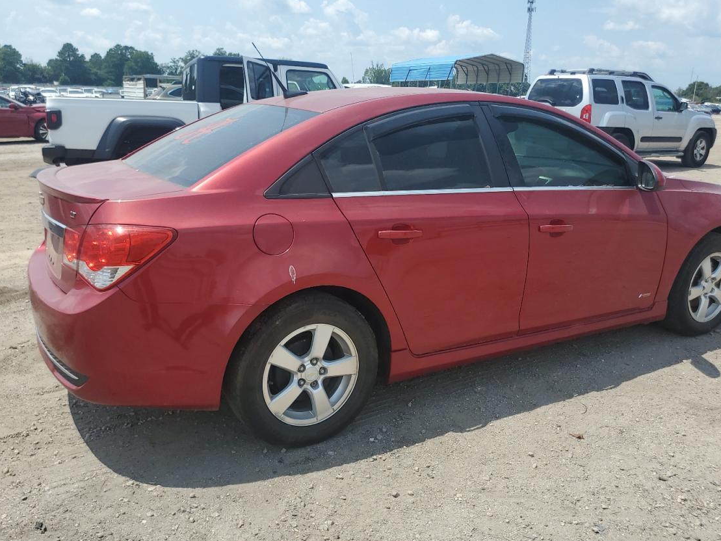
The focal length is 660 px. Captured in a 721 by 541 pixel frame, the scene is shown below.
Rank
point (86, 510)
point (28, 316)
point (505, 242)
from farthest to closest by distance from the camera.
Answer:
1. point (28, 316)
2. point (505, 242)
3. point (86, 510)

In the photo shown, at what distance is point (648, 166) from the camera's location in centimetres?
413

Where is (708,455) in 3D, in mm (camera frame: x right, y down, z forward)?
(1703, 904, 3199)

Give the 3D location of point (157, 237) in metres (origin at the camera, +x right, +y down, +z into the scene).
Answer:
(-0.83, -0.14, 2.72)

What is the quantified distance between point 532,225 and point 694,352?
1.73 m

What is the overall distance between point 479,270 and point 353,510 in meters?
1.41

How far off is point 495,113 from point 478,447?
1816 millimetres

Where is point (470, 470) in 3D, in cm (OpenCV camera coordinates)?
(51, 93, 305)

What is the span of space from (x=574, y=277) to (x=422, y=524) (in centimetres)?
185

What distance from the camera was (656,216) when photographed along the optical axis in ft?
13.7

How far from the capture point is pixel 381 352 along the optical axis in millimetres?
3423

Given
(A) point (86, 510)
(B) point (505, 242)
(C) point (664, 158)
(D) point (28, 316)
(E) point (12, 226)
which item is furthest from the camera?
(C) point (664, 158)

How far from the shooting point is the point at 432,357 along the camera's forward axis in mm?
3491

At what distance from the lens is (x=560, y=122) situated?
3933 mm

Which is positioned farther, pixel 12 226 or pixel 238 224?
pixel 12 226

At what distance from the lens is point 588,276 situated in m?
3.93

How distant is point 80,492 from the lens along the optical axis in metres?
2.83

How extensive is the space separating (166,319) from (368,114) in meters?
1.42

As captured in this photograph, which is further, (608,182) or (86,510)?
(608,182)

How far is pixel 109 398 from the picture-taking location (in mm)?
2833

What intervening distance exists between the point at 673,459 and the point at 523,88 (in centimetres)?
3568

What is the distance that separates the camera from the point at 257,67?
421 inches

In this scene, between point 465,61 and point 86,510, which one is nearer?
point 86,510
